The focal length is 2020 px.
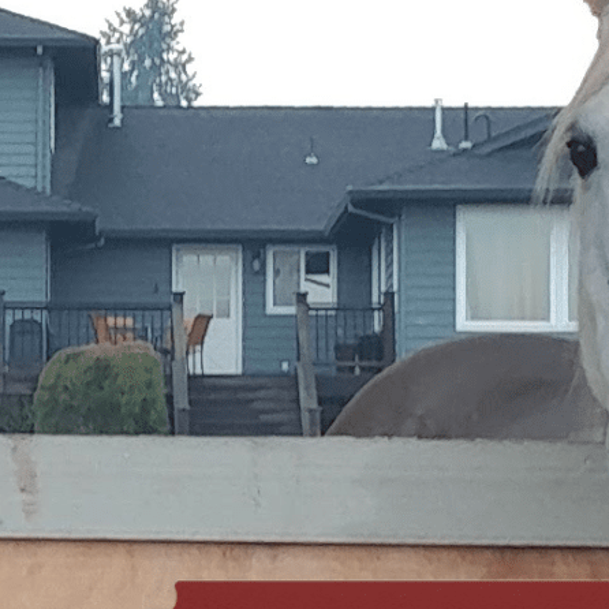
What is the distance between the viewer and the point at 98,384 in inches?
782

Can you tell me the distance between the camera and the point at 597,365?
2375 millimetres

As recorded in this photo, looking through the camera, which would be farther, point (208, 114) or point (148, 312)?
point (208, 114)

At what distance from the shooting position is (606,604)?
80.9 inches

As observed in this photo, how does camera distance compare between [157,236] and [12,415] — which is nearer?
[12,415]

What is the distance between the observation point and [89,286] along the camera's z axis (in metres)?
29.0

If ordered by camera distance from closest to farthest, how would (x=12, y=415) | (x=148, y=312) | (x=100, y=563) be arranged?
1. (x=100, y=563)
2. (x=12, y=415)
3. (x=148, y=312)

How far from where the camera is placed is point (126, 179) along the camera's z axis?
30976 mm

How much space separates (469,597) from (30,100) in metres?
26.7

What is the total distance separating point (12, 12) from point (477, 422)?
2349 centimetres

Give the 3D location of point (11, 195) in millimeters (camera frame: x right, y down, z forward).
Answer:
(-3789, -1392, 26596)

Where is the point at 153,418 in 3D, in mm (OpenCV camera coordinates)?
(-1470, 1113, 19745)

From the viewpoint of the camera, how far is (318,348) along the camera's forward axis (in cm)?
2700

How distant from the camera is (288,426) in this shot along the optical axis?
2231 centimetres

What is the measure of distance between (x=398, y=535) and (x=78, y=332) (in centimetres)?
2465

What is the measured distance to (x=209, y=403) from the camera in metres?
23.3

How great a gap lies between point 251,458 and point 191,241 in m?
27.0

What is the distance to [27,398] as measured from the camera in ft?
74.7

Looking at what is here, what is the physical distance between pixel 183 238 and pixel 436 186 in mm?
5286

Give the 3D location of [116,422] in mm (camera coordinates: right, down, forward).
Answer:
(-1788, 1128, 19320)

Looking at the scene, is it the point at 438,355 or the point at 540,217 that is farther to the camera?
the point at 540,217

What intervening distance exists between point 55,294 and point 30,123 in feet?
7.85

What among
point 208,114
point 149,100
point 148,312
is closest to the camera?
point 148,312
